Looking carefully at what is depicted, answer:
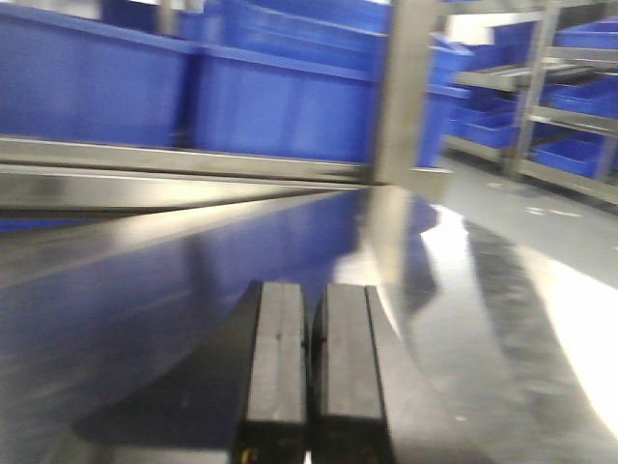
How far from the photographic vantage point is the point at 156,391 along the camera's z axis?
72 mm

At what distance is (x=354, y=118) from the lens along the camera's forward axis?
29.89 inches

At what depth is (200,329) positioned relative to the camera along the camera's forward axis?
0.35 m

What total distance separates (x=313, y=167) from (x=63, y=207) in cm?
33.9

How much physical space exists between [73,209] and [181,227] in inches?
5.11

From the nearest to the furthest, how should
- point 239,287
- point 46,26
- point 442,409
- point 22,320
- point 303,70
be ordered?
point 442,409 → point 22,320 → point 239,287 → point 46,26 → point 303,70

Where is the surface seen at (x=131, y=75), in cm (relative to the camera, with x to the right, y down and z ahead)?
(-22.3, -17.9, 62.6)

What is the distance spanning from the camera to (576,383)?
32.2cm

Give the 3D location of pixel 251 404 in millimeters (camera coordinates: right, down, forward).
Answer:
(-8, 29, 73)

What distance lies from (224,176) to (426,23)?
1.170 feet

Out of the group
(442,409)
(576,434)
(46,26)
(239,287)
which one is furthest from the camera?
(46,26)

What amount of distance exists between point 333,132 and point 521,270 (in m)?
0.37

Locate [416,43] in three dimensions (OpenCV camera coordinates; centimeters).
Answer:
(16.5, -24.2, 68.8)

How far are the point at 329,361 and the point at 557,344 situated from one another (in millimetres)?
348

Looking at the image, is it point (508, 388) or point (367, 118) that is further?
point (367, 118)

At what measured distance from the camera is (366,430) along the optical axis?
72 millimetres

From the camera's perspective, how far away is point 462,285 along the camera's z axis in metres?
0.45

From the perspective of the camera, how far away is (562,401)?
0.30 m

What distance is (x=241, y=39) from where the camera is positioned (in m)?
0.70

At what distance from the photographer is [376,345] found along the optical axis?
0.09m

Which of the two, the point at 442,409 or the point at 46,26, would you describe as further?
the point at 46,26

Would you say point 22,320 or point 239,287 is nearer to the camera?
point 22,320
